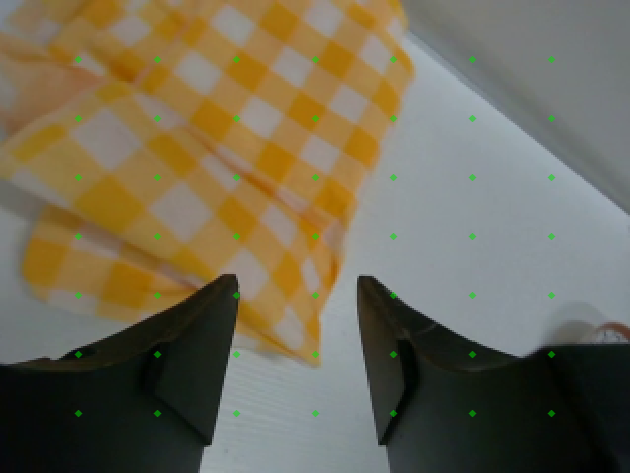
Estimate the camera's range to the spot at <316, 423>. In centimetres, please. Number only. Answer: 29.5
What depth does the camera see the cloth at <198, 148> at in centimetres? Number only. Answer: 24.6
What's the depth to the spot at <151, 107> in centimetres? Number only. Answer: 22.8
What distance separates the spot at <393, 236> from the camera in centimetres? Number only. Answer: 35.9
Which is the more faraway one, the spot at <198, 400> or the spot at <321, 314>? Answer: spot at <321, 314>
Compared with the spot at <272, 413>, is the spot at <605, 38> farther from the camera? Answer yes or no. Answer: Yes.
